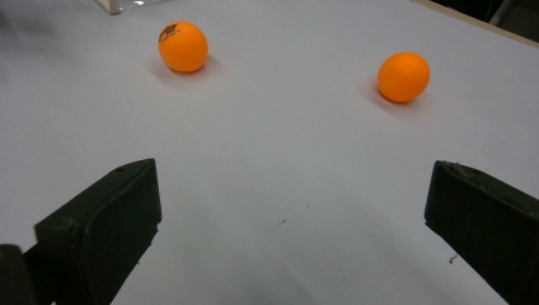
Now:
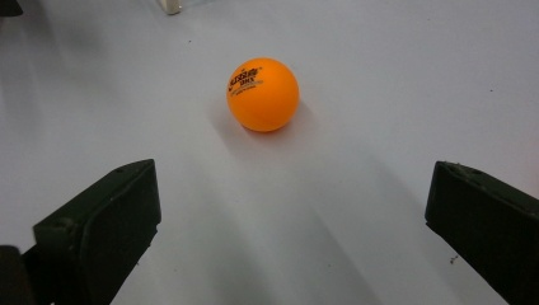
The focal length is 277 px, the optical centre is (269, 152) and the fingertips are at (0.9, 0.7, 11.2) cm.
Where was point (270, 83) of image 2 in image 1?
[185, 31]
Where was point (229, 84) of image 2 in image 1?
[159, 37]
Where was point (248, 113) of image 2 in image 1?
[173, 52]
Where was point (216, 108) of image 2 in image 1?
[151, 62]
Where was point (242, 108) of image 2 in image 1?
[168, 50]
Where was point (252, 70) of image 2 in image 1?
[173, 25]
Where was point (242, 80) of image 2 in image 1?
[167, 31]
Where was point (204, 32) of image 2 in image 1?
[140, 24]
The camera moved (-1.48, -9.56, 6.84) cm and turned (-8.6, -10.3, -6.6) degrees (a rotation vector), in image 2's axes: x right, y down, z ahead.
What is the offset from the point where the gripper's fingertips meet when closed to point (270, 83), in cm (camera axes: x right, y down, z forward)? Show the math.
In image 1: (185, 31)
Lens distortion: small
With the camera's turn undone = (185, 31) rotated by (8.6, 10.3, 6.6) degrees = (250, -24)
Shift in y = -24 - 83 = -107 px
Pixels from centre = -24 - 152 = -176 px
Depth = (focal length · move down - pixels from centre · move ahead) / shift = (277 · (-9.56) - (-176) · 6.84) / (-107) = (-2648.12 - (-1203.84)) / (-107) = -1444.28 / (-107) = 13.5 cm
Right of the camera = (x - centre x) · depth / focal length = (270 - 269) · 13.5 / 277 = 0.0 cm
Down from the camera = (y - centre y) · depth / focal length = (83 - 152) · 13.5 / 277 = -3.4 cm
From the fingertips = (right, down, depth) - fingertips = (0.0, -3.4, 13.5) - (0.9, 0.7, 11.2) = (-0.9, -4.1, 2.3) cm
If I closed now, would that point be between the fingertips? no
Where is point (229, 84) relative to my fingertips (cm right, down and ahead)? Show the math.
In image 1: (159, 37)
Lens distortion: small
With the camera's turn undone = (159, 37) rotated by (8.6, 10.3, 6.6) degrees = (223, -18)
Shift in y = -18 - 84 = -102 px
Pixels from centre = -18 - 152 = -170 px
Depth = (focal length · move down - pixels from centre · move ahead) / shift = (277 · (-9.56) - (-170) · 6.84) / (-102) = (-2648.12 - (-1162.8)) / (-102) = -1485.32 / (-102) = 14.6 cm
Right of the camera = (x - centre x) · depth / focal length = (229 - 269) · 14.6 / 277 = -2.1 cm
Down from the camera = (y - centre y) · depth / focal length = (84 - 152) · 14.6 / 277 = -3.6 cm
From the fingertips = (right, down, depth) - fingertips = (-2.1, -3.6, 14.6) - (0.9, 0.7, 11.2) = (-3.0, -4.3, 3.4) cm
If I closed now, would that point be between the fingertips? no
